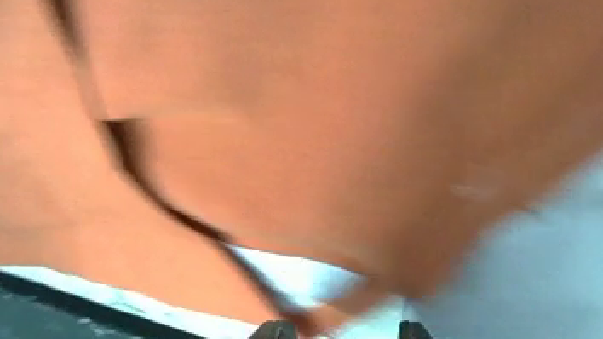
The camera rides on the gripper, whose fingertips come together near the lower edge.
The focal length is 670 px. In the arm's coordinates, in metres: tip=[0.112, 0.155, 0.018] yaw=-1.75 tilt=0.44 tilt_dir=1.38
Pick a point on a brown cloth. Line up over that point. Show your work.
Brown cloth: pixel (135, 51)
Spot straight below the gripper: (363, 308)
Error right in the picture ≈ -0.041 m
Error up in the picture ≈ 0.059 m
Picture right, in the arm's axes = (cos(yaw), sin(yaw)) = (cos(-1.75), sin(-1.75)) = (-0.178, -0.984)
Picture up, in the arm's axes = (-sin(yaw), cos(yaw)) = (0.984, -0.178)
Move = error right × picture right + error up × picture up = -0.041 × (-0.178, -0.984) + 0.059 × (0.984, -0.178) = (0.065, 0.030) m
New position = tip + move = (0.112, 0.155) + (0.065, 0.030) = (0.177, 0.185) m
Length of the move = √(0.065² + 0.030²) = 0.072 m
Already lined up (within 0.02 m)? 0.072 ≥ 0.02, so no
